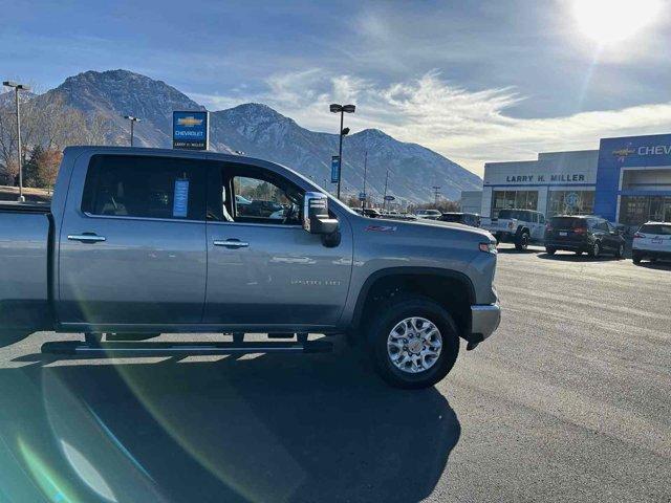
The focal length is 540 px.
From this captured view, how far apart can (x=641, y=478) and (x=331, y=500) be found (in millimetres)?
2063

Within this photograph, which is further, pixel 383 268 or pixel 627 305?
pixel 627 305

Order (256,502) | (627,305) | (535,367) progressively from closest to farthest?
(256,502), (535,367), (627,305)

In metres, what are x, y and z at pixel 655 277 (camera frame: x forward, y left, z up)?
(15.01, -8.96, -0.72)

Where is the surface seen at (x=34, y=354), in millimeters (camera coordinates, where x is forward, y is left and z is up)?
(5465, 3070, -1052)

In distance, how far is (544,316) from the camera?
8.58 metres

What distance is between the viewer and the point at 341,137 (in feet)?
96.6

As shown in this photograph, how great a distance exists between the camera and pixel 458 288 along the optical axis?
204 inches

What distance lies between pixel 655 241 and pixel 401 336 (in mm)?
17901

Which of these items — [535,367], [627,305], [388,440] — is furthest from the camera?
[627,305]

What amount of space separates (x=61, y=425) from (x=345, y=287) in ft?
8.13

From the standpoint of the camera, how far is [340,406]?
459 cm

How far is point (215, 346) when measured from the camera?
15.3ft

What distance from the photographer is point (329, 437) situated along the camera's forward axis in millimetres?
3986

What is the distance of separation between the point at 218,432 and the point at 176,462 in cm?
49

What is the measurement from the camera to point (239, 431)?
158 inches

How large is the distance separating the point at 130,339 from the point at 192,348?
2.97 feet

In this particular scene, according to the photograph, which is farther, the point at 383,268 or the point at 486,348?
the point at 486,348

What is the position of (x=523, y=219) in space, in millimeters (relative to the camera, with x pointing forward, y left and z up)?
(24609, -8631, 1467)

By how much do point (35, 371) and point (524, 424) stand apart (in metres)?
4.37

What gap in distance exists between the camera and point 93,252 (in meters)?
4.39

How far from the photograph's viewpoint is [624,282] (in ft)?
44.1

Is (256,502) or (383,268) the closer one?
(256,502)
